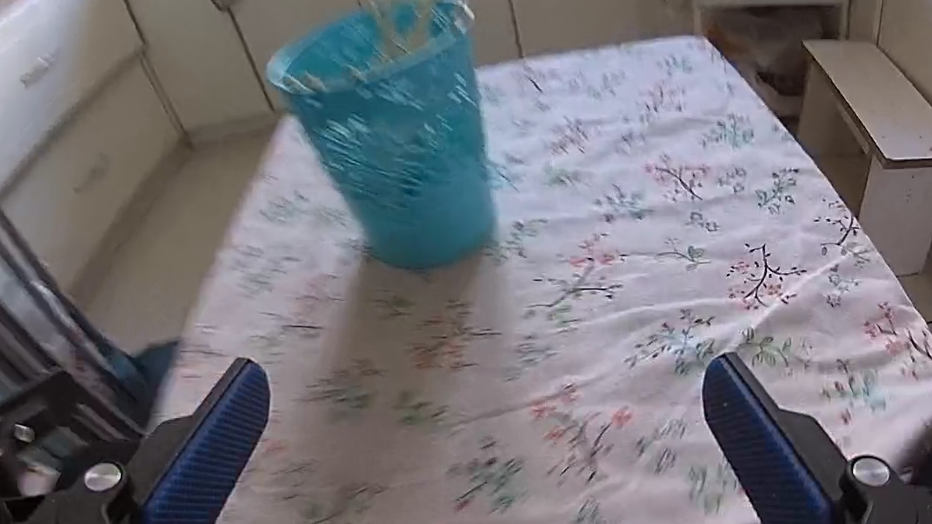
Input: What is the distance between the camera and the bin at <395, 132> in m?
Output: 0.295 m
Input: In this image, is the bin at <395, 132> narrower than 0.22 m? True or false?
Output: true
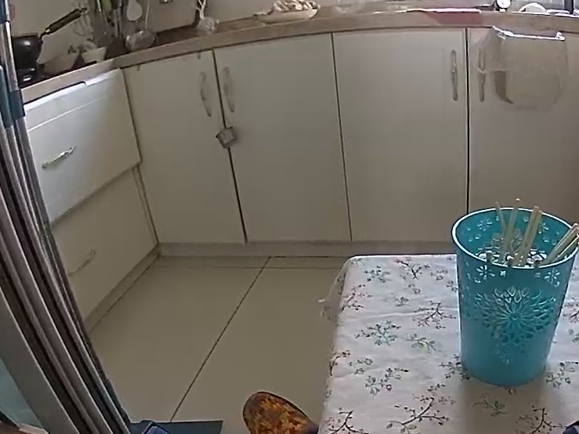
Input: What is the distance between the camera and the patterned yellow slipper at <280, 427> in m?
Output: 0.879 m
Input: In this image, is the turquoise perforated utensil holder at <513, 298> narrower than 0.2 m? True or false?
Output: true
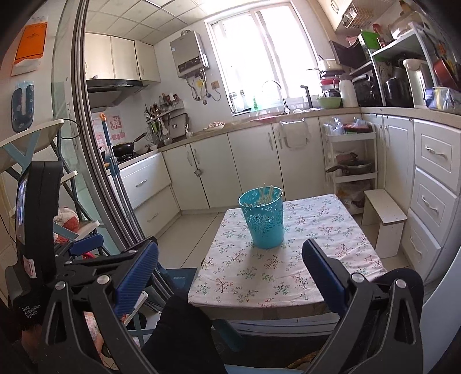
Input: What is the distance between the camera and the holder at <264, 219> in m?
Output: 0.465 m
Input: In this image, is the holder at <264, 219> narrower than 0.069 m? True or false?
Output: false
